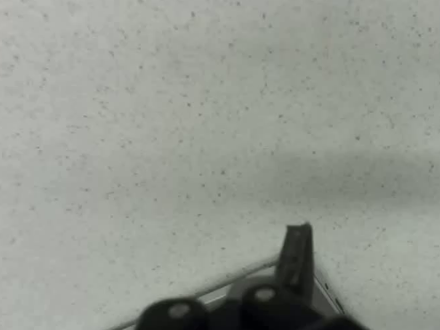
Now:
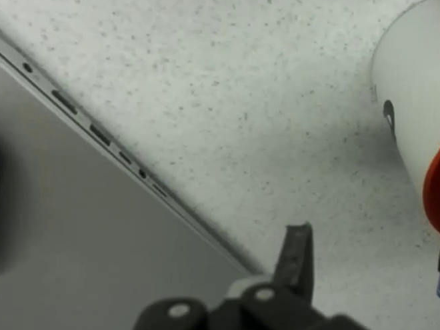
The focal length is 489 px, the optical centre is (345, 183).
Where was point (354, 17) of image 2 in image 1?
out of view
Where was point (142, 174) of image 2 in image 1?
out of view
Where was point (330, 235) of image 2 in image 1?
out of view
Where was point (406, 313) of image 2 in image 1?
out of view
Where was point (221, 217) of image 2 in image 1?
out of view
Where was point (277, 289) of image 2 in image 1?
on the gripper
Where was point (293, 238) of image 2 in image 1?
on the gripper
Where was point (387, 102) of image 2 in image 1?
out of view
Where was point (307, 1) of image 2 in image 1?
out of view
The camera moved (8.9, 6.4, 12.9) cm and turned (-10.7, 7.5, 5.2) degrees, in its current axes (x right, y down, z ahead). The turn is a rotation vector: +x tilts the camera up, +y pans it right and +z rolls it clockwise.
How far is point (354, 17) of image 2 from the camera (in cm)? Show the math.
In image 1: out of view, so can't triangulate
Depth ≈ 24.6 cm
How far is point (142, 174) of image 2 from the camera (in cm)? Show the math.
In image 1: out of view, so can't triangulate
Depth ≈ 27.3 cm
